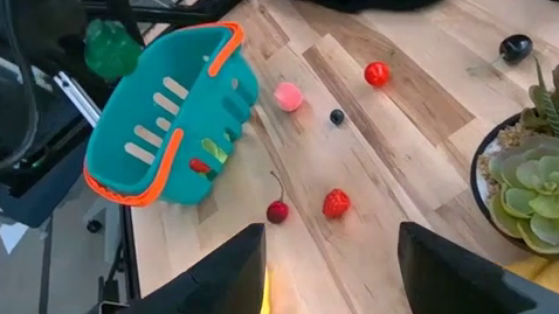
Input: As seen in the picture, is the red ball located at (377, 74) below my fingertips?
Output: no
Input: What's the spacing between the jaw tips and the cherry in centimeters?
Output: 27.3
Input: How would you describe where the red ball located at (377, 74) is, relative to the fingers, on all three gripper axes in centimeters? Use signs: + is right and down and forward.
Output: [+6.7, -1.5, +30.5]
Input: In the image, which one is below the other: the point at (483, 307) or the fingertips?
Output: the point at (483, 307)
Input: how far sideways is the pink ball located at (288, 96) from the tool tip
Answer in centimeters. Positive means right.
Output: -2.6
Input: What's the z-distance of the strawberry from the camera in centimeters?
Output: 34.5
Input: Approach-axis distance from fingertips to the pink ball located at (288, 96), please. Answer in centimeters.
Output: 34.4
